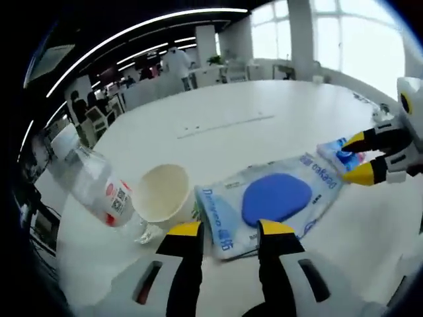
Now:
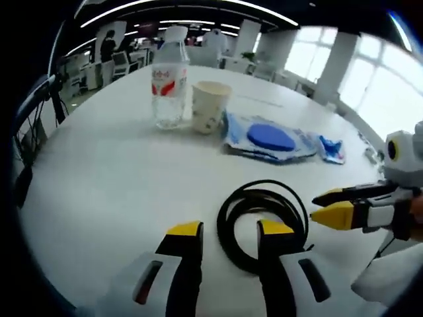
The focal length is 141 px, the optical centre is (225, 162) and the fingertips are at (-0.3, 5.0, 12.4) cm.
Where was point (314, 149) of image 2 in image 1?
[337, 184]
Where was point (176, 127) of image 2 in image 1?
[151, 237]
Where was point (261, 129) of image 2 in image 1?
[259, 189]
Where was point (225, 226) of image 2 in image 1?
out of view
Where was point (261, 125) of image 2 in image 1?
[258, 181]
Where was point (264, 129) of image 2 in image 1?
[264, 186]
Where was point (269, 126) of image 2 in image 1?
[270, 176]
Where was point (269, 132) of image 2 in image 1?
[272, 188]
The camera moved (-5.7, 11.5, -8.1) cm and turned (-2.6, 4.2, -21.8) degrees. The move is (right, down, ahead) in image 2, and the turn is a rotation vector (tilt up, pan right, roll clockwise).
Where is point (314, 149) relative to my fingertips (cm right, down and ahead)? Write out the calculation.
Match in image 1: (337, 184)
Lens distortion: too large to triangulate
Depth by eye ≈ 26.1 cm
Right of the camera ≈ 19.6 cm
Down from the camera ≈ -2.9 cm
Offset = (right, down, depth) - fingertips = (19.6, -2.9, 26.1) - (-0.3, 5.0, 12.4) = (19.9, -7.9, 13.7) cm
Would the fingertips close on that exact spot? no
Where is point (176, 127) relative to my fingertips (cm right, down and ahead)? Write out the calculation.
Match in image 1: (151, 237)
Lens distortion: too large to triangulate
Depth by eye ≈ 23.8 cm
Right of the camera ≈ -8.9 cm
Down from the camera ≈ -6.3 cm
Offset = (right, down, depth) - fingertips = (-8.9, -6.3, 23.8) - (-0.3, 5.0, 12.4) = (-8.6, -11.3, 11.4) cm
Would the fingertips close on that exact spot? no
